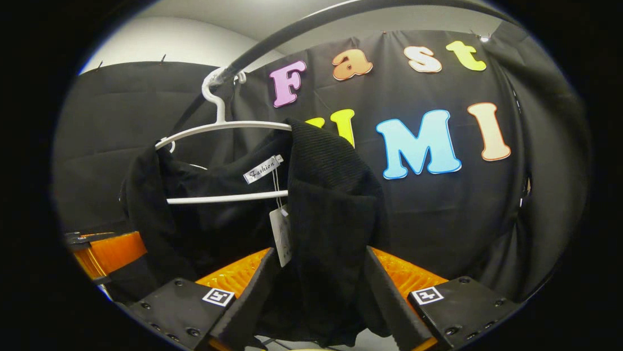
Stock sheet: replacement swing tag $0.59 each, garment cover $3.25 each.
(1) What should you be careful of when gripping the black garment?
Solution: don't snag or tear the tag
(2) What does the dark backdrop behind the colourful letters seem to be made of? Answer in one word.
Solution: fabric
(3) camera distance: the paper tag @ (280, 232) less than the spot at pixel (200, 160)?
Solution: Yes
(4) quick q: the spot at pixel (336, 290) under 4 inches from the cam?
Solution: No
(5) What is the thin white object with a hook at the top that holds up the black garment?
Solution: a clothes hanger
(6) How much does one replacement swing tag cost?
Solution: $0.59
(7) Depth of the spot at pixel (320, 285) from the viewer? A rough figure will do.
Solution: 8 inches
(8) Determine whether the spot at pixel (218, 187) is located at a distance greater than 4 inches from the camera.
Solution: Yes
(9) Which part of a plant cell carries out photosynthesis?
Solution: the chloroplast
